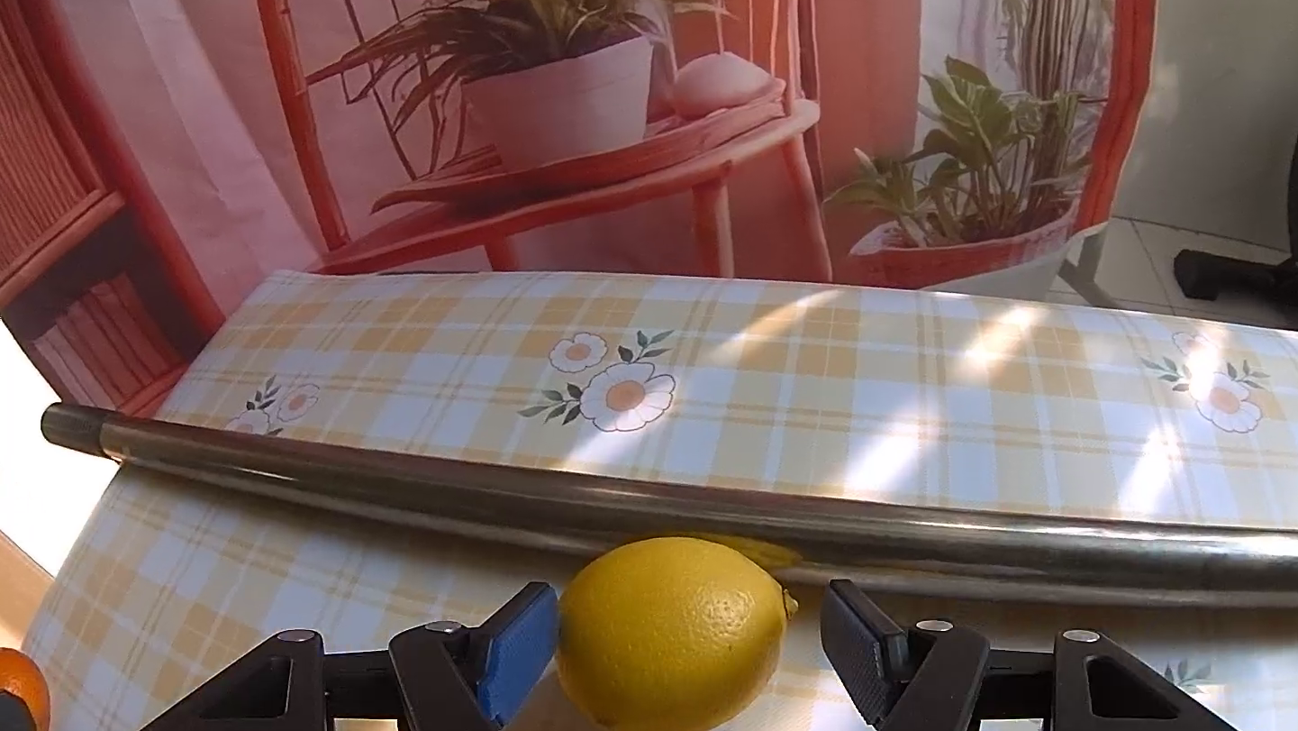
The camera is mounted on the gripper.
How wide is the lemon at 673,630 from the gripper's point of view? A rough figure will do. 0.05 m
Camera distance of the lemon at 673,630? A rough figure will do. 0.16 m
